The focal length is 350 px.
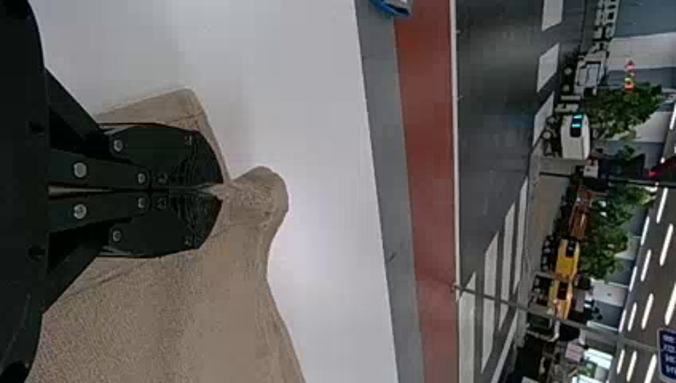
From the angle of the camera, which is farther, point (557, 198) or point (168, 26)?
point (557, 198)

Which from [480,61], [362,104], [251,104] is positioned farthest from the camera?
[480,61]

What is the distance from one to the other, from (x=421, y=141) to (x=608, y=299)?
58.909 feet

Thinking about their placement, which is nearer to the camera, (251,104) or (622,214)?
(251,104)

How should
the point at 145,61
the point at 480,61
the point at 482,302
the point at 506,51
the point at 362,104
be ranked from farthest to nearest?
1. the point at 482,302
2. the point at 506,51
3. the point at 480,61
4. the point at 362,104
5. the point at 145,61

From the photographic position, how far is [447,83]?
105.42 inches

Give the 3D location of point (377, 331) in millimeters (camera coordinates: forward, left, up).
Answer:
(517, -58, -211)

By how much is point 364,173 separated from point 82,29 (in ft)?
0.99

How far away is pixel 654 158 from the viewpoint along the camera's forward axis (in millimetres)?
11373

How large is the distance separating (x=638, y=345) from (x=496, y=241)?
2.29 meters

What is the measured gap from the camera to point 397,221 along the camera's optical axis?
7.559 ft

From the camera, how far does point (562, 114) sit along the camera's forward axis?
7254mm

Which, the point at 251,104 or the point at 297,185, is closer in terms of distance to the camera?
the point at 251,104

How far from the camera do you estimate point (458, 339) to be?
13.071 feet

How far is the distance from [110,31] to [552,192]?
10.41 m

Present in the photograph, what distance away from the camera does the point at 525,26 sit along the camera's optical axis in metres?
4.53

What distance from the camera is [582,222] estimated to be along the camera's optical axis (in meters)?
10.88

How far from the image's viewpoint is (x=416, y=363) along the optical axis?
300.0 centimetres

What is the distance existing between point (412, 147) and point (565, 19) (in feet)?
24.31

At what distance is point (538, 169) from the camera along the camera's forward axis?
6.33m

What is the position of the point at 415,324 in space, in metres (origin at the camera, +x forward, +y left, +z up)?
(2.826, -0.633, -1.105)

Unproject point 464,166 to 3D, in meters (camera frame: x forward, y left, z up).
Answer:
(3.306, -1.213, 0.224)

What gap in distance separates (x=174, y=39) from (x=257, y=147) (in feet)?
0.33
